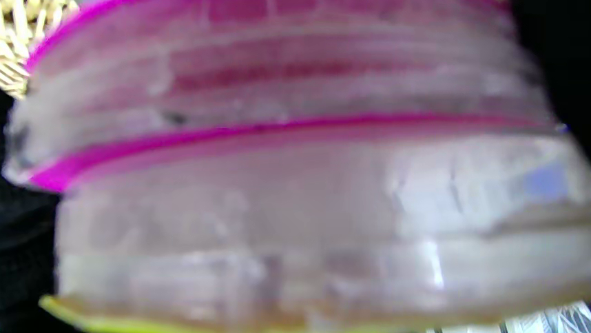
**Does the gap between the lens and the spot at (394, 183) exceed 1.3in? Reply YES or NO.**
YES

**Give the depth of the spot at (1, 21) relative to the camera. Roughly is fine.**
approx. 0.10m

